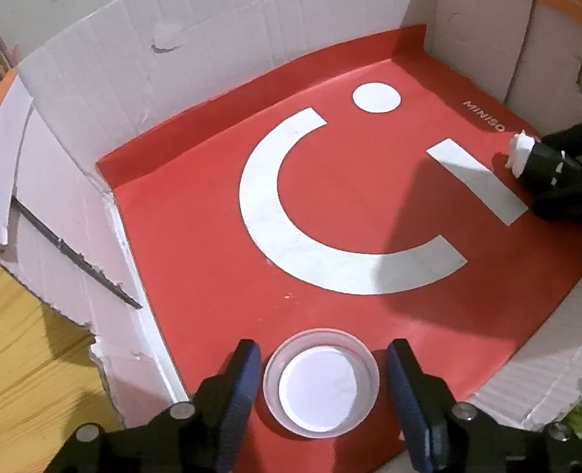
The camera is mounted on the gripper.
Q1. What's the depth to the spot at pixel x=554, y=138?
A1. I'd say 6 in.

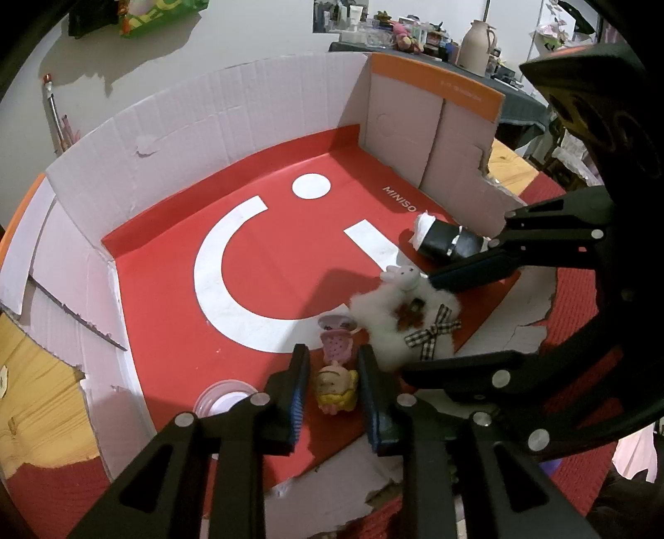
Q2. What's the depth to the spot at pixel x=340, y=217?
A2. I'd say 7 in.

